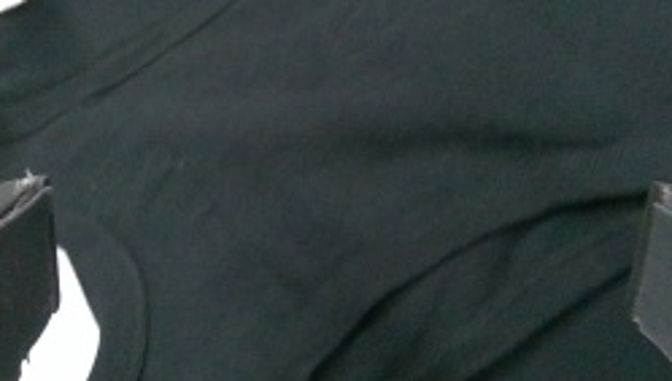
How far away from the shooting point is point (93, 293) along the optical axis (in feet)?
0.68

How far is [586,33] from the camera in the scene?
8.90 inches

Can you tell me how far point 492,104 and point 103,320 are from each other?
15.8cm

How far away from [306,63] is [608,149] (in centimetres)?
11.6

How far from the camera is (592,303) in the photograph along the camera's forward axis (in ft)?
0.58

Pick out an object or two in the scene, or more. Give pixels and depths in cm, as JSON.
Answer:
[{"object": "cloth", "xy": [465, 98], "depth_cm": 21.9}]

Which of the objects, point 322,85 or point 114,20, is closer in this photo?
point 322,85

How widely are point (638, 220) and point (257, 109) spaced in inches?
5.42

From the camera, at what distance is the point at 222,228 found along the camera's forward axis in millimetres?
211

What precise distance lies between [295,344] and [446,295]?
1.92 inches

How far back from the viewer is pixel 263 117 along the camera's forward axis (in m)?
0.23

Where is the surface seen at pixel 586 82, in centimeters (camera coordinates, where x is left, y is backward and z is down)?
(-8.9, -21.5, -3.9)

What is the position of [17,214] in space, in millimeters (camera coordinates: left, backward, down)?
(43, -75, 3)

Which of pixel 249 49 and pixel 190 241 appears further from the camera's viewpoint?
pixel 249 49

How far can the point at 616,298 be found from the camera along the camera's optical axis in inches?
7.01

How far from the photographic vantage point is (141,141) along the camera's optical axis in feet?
0.78

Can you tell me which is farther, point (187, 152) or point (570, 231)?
point (187, 152)

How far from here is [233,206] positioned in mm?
214
